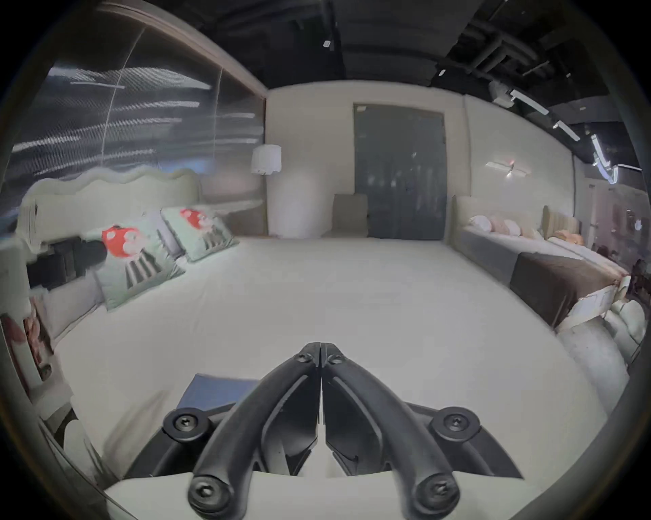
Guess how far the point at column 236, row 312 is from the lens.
about 1.6 ft
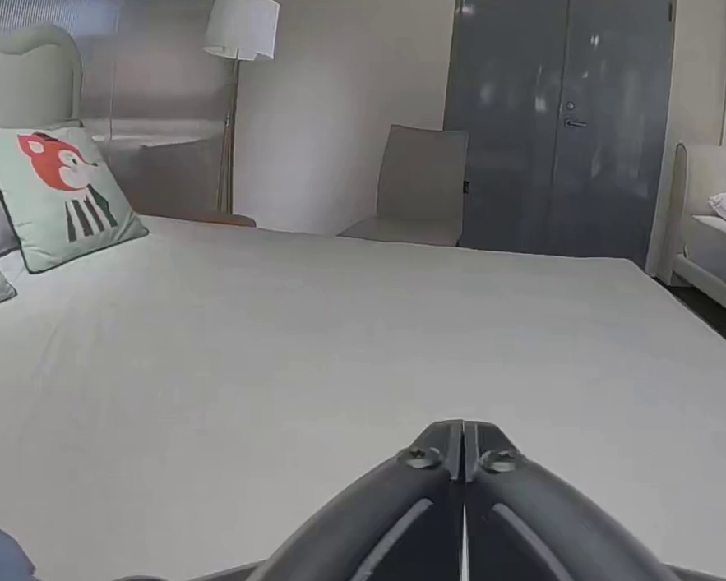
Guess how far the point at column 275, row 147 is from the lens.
about 9.4 ft
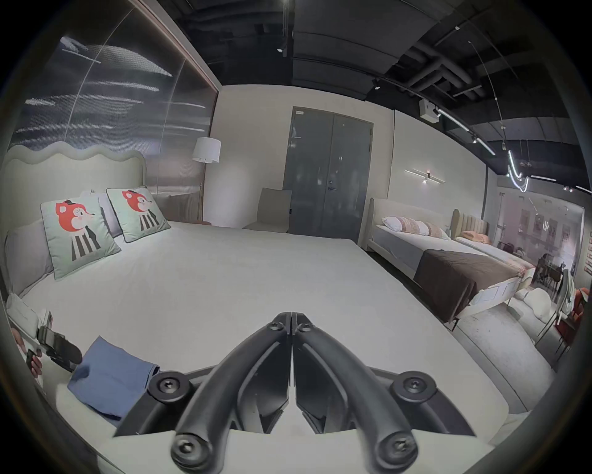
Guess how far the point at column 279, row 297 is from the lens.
about 1.8 ft
